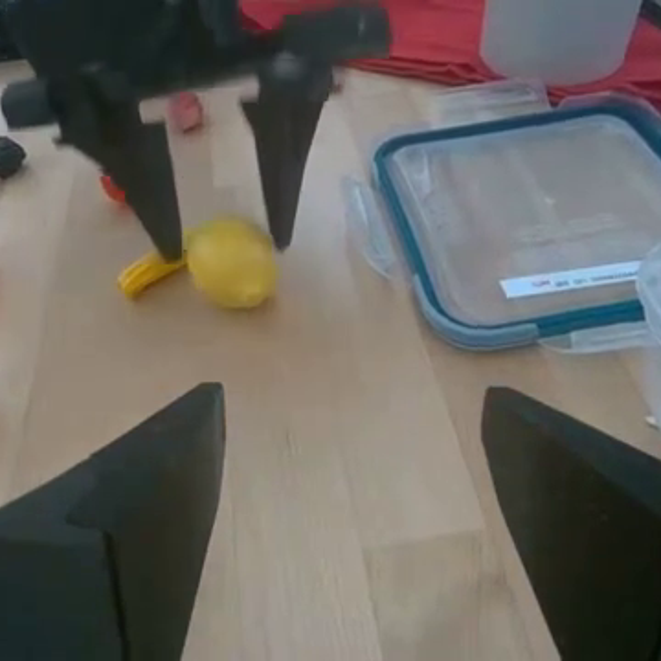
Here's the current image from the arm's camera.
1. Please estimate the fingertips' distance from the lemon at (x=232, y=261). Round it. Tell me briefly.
18 centimeters, roughly.
